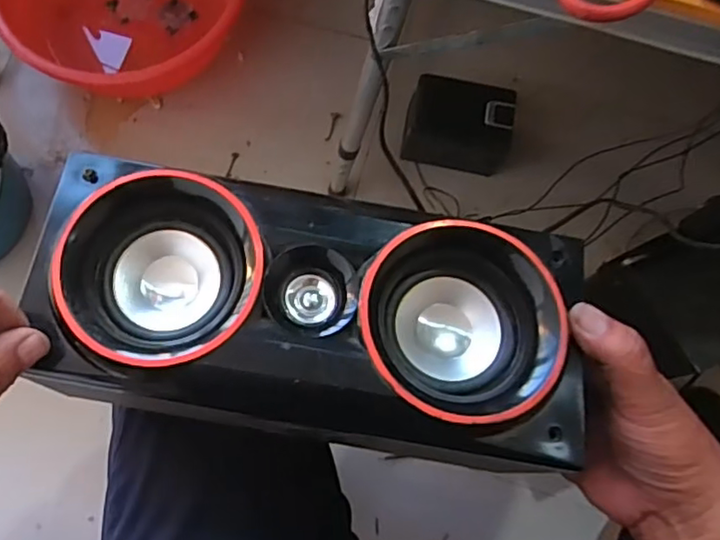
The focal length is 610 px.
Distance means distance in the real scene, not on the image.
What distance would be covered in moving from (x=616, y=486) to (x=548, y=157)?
707 mm

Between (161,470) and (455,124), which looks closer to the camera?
(161,470)

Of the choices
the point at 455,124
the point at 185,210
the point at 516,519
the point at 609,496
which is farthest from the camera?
the point at 455,124

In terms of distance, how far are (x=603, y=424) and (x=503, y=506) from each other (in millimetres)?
500

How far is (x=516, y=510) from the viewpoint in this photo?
796mm

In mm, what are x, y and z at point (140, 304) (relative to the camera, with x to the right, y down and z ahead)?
(-114, 18, 303)

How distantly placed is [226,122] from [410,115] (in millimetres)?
282

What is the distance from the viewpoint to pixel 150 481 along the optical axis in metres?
0.377

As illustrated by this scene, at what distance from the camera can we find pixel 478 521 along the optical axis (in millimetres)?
806

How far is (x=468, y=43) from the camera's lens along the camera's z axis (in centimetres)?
50.1

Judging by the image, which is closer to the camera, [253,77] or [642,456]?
[642,456]

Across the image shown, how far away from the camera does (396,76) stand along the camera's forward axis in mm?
917

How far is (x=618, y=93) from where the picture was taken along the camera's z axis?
2.859 feet

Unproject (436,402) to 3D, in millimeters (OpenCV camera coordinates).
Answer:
(35, 63, 301)

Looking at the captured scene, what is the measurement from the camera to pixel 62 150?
894mm

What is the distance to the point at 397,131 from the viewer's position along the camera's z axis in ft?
3.032

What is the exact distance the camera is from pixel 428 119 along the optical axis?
0.894 m

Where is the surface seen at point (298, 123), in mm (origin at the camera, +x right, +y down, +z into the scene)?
(-100, -231, 943)

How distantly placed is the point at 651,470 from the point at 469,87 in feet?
2.203

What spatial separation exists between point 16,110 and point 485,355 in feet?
2.950

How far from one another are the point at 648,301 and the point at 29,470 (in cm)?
76.7

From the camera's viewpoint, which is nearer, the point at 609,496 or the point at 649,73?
the point at 609,496

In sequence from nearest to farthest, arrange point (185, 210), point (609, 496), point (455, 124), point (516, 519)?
point (185, 210), point (609, 496), point (516, 519), point (455, 124)
